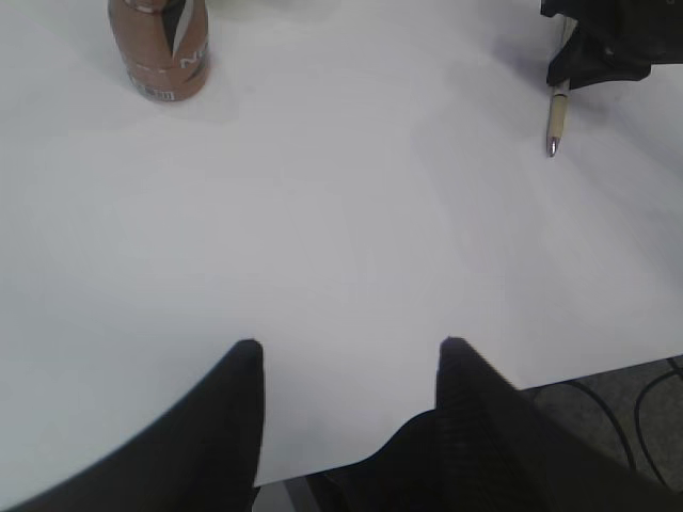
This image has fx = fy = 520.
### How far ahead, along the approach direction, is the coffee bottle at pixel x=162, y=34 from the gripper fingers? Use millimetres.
Approx. 216 millimetres.

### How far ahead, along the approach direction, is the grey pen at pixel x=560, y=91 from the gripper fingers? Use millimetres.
Approx. 363 millimetres.

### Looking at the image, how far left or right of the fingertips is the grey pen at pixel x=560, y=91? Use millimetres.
Right 180 millimetres.

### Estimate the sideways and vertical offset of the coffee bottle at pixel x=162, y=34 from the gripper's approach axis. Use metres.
Left 0.104 metres; up 0.073 metres.

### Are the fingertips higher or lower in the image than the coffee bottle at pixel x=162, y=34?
Lower.

